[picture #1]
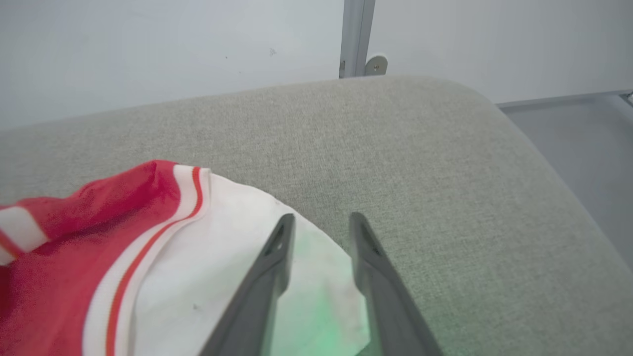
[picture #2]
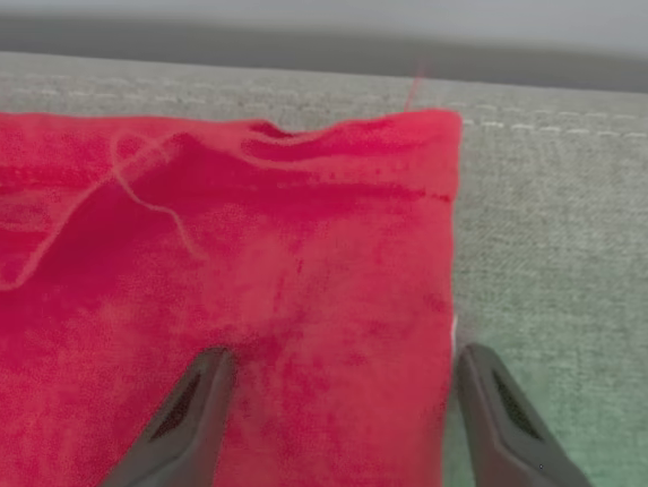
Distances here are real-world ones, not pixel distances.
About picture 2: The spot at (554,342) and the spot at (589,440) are 0.9 in apart.
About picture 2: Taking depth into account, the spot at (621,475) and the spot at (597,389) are 0.8 in apart.
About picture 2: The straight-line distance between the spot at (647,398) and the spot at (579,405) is 0.7 in.
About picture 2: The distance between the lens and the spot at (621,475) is 5.0 in.
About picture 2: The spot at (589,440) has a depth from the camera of 5.0 in.
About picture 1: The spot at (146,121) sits 9.3 in from the camera.
